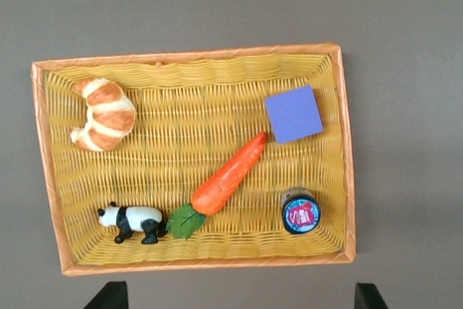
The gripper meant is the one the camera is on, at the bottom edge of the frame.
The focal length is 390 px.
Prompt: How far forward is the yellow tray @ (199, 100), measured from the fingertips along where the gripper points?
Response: Roughly 39.3 cm.

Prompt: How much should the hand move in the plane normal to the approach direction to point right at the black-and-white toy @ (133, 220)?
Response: To line the gripper up with the black-and-white toy @ (133, 220) in its own frame, it should move 17.3 cm left and 5.3 cm down.

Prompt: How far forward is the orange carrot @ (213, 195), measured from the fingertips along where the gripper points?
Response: Roughly 35.6 cm.

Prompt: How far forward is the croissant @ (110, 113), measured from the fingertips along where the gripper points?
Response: Roughly 34.5 cm.

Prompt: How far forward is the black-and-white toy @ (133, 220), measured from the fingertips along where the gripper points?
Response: Roughly 36.5 cm.

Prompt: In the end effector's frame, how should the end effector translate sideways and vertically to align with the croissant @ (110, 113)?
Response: Aligning the claw with the croissant @ (110, 113) in the tool frame takes 19.2 cm left and 9.3 cm up.

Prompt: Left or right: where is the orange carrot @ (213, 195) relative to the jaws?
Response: It's left for the orange carrot @ (213, 195).

